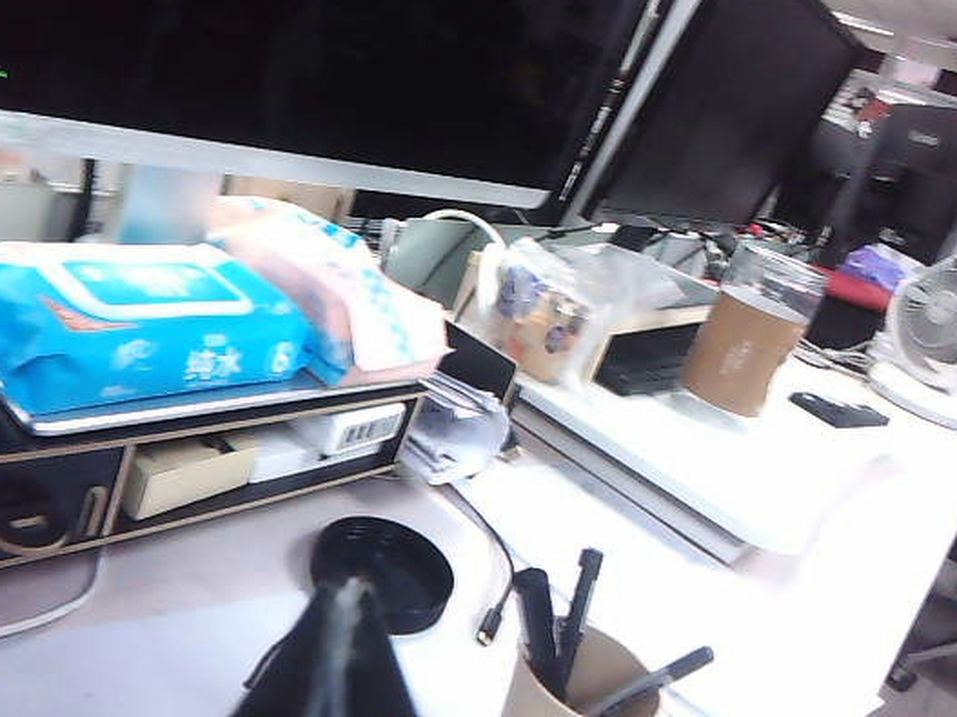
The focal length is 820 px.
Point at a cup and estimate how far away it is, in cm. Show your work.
Location: (770, 294)
Edges: (718, 405), (786, 256)
Span in pixels = sqrt((786 - 718)^2 + (405 - 256)^2) = 164 px
Physical span ≈ 18.3 cm
Distance from the camera = focal length * physical span / span in pixels = 820 * 18.3 / 164 = 91.5 cm
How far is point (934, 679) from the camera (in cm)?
204.7
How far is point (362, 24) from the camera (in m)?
0.508
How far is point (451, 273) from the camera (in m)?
1.017
